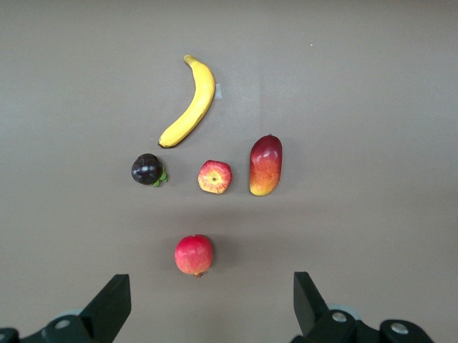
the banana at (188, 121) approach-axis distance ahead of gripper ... 40.1 cm.
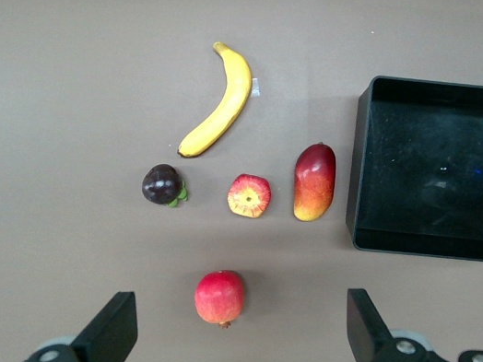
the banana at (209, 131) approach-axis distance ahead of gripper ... 40.6 cm.
